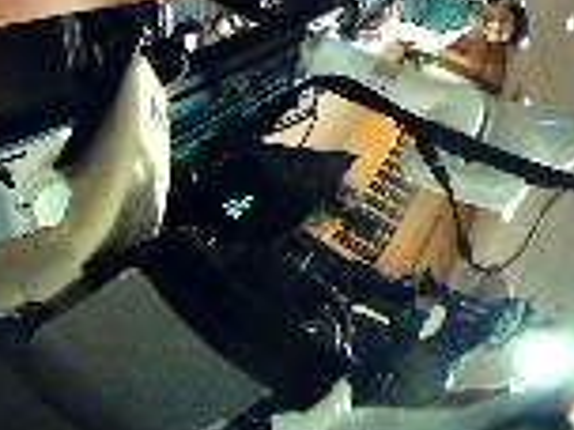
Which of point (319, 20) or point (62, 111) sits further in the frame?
point (319, 20)

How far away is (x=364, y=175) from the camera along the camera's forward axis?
560.1 centimetres

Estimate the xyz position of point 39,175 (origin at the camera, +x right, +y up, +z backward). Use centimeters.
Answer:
(-21.1, 0.0, -22.3)

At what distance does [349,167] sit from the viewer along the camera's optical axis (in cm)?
49.1

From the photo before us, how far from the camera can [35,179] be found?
0.731 feet

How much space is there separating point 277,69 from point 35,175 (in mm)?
363

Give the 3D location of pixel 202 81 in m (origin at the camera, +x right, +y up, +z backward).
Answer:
(-0.098, 0.145, -0.307)

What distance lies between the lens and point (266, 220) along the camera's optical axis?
17.96 inches

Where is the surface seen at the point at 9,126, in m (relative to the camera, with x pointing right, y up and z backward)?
(-0.234, 0.032, -0.189)

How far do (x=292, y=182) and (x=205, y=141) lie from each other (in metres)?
0.133

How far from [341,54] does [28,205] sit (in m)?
0.488

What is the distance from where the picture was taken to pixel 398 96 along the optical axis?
1.452ft

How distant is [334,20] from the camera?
464 millimetres

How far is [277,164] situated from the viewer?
421 millimetres

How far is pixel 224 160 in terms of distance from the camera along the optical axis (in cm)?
47.8

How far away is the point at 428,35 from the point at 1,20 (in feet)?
5.093

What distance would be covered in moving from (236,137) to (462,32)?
4.287 feet

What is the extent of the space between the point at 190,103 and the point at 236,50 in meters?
0.091

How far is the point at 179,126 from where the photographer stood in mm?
335
